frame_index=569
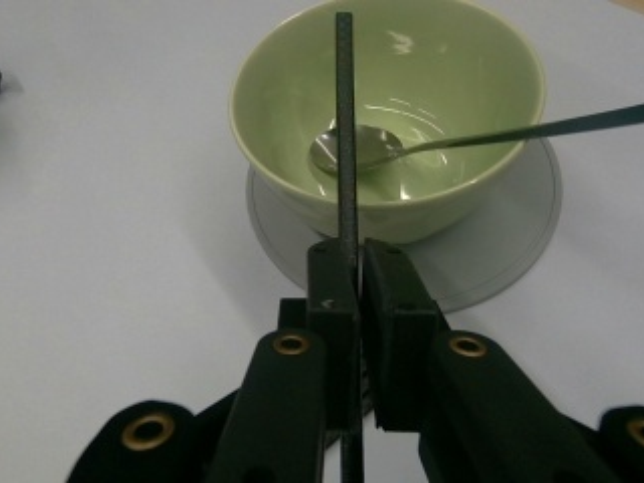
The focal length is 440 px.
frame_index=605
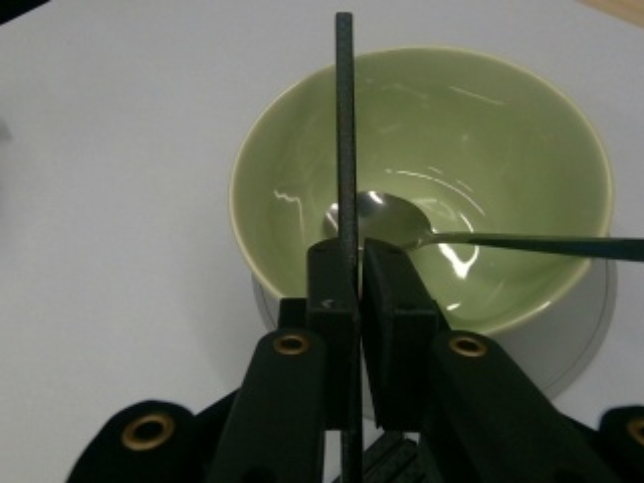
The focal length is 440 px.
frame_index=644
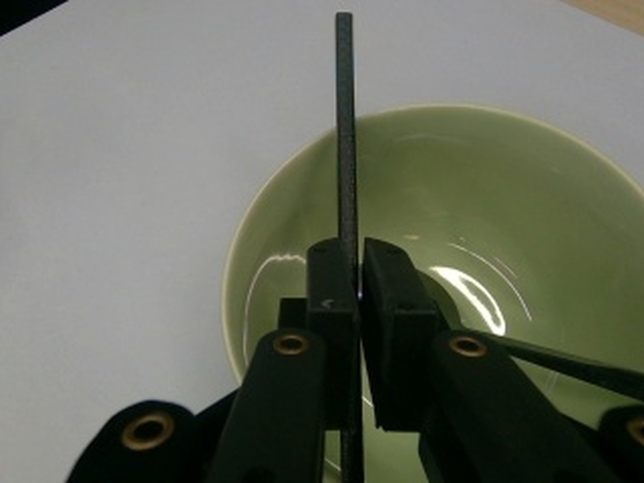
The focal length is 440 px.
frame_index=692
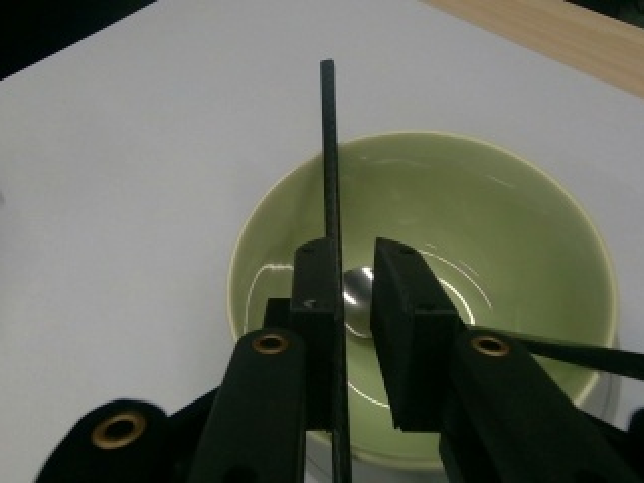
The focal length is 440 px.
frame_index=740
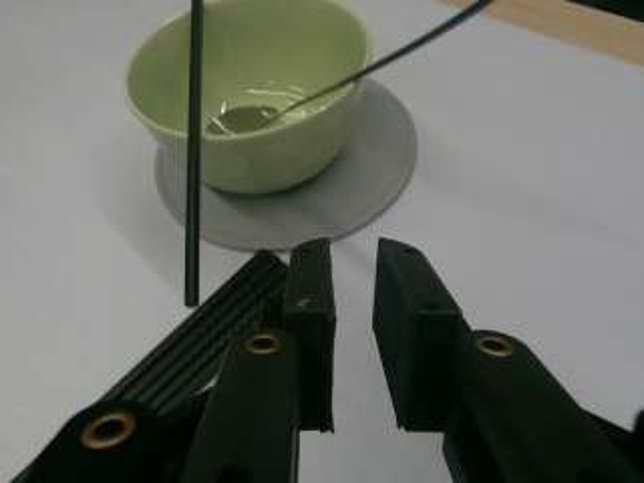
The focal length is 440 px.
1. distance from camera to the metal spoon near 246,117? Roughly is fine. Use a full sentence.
Seen from the camera, the metal spoon near 246,117 lies at a depth of 0.26 m.
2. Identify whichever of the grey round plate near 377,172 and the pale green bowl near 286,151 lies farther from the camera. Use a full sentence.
Looking at the grey round plate near 377,172 and the pale green bowl near 286,151, the one further back is the grey round plate.
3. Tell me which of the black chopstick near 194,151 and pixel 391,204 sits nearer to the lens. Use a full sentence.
Measured from the camera, the closer of the black chopstick near 194,151 and pixel 391,204 is the black chopstick near 194,151.
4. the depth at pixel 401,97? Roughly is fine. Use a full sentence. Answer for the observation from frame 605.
The distance between the lens and pixel 401,97 is 0.19 m.
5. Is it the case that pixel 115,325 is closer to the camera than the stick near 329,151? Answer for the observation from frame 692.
No.
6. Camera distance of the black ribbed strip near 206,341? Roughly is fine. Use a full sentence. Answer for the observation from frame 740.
Looking through the camera, the black ribbed strip near 206,341 is about 0.20 m away.
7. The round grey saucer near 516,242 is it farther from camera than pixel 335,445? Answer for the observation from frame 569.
Yes.
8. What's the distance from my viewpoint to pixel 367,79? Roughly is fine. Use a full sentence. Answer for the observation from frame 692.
Seen from the camera, pixel 367,79 lies at a depth of 0.30 m.
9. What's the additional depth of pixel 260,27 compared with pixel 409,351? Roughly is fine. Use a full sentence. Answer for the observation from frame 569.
Relative to the camera, pixel 260,27 is deeper than pixel 409,351 by 0.24 m.
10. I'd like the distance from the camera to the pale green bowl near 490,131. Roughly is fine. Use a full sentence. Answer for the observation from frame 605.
The z-distance from the camera to the pale green bowl near 490,131 is 0.18 m.
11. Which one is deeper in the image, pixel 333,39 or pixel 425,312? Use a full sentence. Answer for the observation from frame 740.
Out of pixel 425,312 and pixel 333,39, the one further from the camera is pixel 333,39.
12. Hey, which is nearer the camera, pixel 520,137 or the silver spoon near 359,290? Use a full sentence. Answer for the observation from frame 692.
Looking at pixel 520,137 and the silver spoon near 359,290, what sits nearer the lens is the silver spoon near 359,290.
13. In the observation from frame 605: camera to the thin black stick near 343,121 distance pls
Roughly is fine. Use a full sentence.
From the lens, the thin black stick near 343,121 is about 0.13 m away.
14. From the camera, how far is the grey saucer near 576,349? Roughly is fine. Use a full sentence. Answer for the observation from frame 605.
The range from the camera to the grey saucer near 576,349 is 0.17 m.
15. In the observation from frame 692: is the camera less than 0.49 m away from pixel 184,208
Yes.
